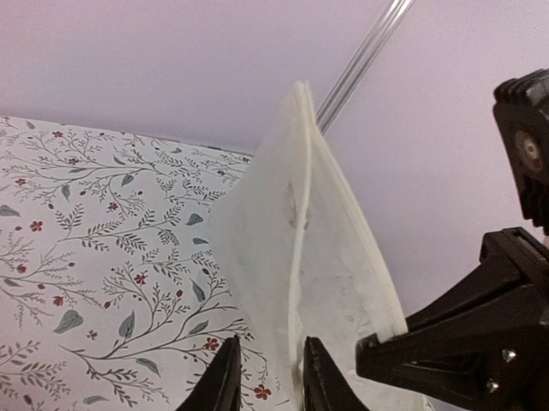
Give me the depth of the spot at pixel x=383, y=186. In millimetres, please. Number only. 547
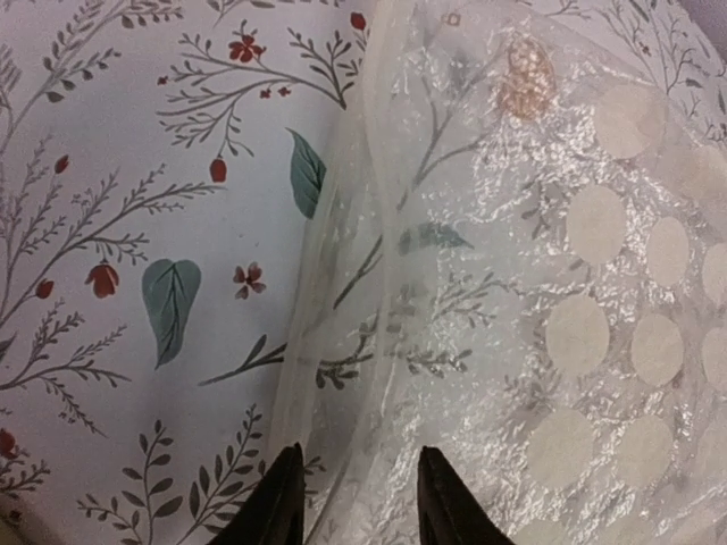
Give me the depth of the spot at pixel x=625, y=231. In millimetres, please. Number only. 149
